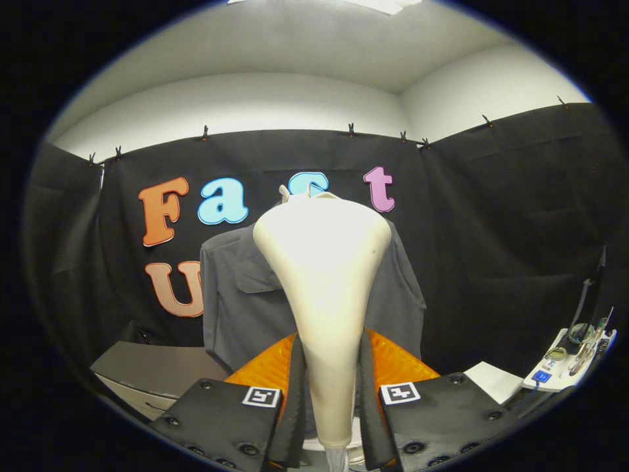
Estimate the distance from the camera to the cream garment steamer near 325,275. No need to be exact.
5 in.
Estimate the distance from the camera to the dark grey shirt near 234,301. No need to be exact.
14 in.
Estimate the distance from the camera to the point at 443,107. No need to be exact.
56 in.
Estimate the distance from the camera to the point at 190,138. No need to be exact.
36 in.
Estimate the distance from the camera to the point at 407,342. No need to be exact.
15 in.
